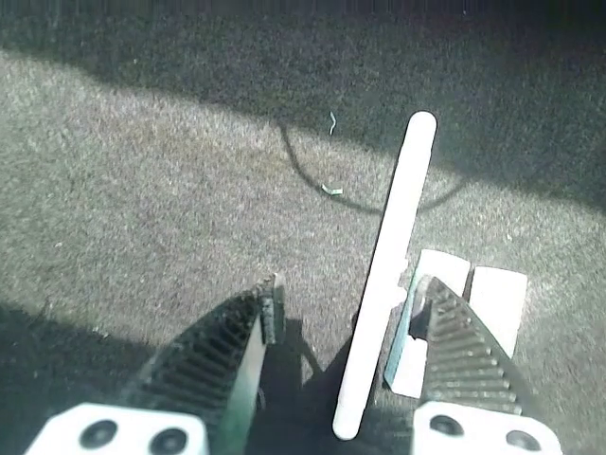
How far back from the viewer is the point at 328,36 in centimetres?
18.3

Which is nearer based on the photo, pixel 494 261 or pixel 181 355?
pixel 181 355

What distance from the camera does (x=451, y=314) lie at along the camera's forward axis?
0.11 m

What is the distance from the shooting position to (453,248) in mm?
190

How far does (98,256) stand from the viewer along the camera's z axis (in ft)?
0.60

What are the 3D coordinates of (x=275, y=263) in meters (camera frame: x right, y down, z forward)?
(-0.017, 0.016, 0.188)

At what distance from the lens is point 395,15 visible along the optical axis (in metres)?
0.18

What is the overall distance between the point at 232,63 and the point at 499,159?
123 millimetres

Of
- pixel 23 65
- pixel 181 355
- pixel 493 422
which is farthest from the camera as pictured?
pixel 23 65

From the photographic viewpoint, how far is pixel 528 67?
0.19 meters

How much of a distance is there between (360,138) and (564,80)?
94 millimetres

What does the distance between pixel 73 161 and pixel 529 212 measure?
0.20 meters

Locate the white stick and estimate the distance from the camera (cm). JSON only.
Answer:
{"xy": [398, 228], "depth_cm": 18.8}

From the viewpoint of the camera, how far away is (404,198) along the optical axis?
18.8 cm

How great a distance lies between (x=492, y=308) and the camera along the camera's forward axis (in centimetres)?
19.0

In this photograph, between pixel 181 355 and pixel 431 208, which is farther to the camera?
pixel 431 208

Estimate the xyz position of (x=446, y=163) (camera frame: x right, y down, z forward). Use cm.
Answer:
(5.8, -2.8, 18.8)
